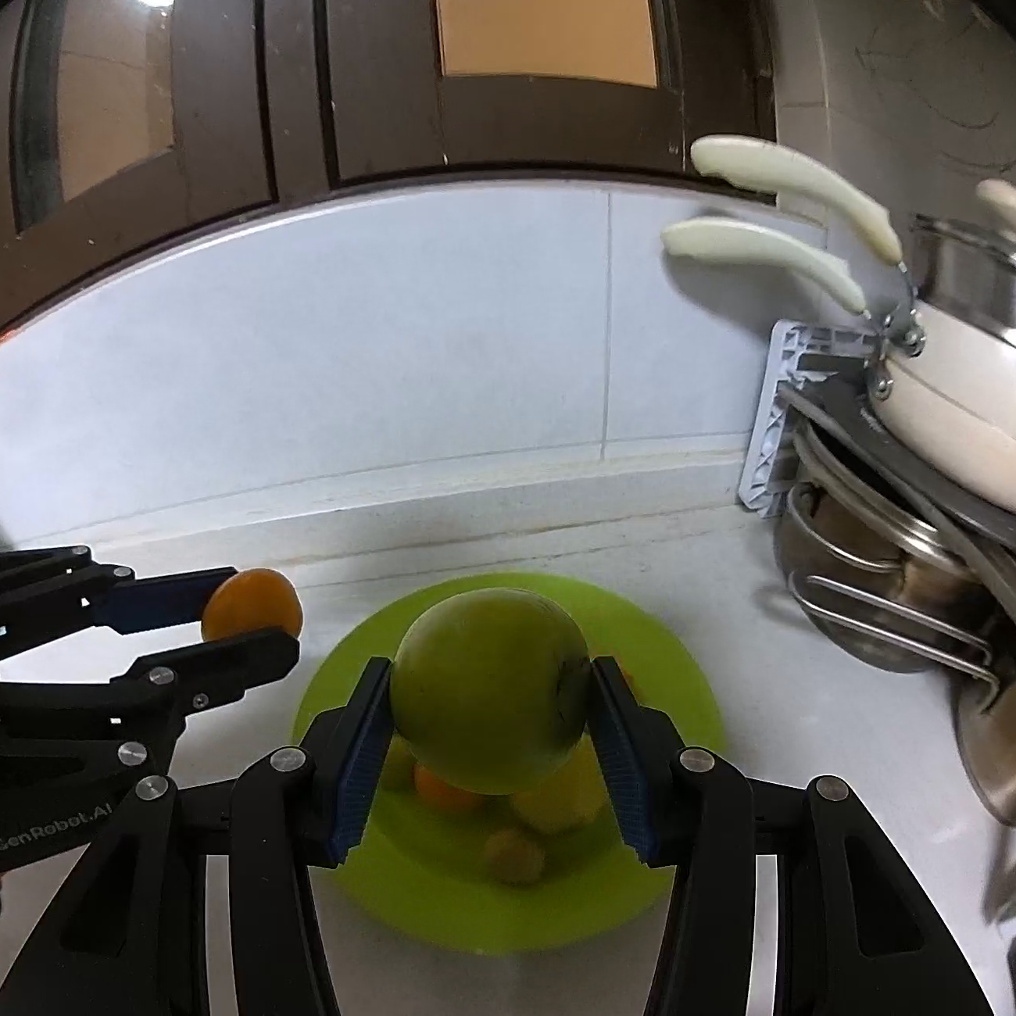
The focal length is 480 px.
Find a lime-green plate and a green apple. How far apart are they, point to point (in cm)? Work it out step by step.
Lime-green plate: at (416, 869), depth ~ 17.7 cm
Green apple: at (490, 675), depth ~ 9.2 cm
Offset in the image plane ~ 12.7 cm
Depth offset = 17.7 - 9.2 = 8.5 cm
Distance = sqrt(offset in the image plane**2 + depth offset**2) = sqrt(12.7**2 + 8.5**2) = 15.3 cm
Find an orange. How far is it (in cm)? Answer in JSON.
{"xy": [255, 598], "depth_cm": 14.4}
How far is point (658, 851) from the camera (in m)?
0.06
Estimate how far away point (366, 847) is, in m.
0.18
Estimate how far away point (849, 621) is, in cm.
19.2
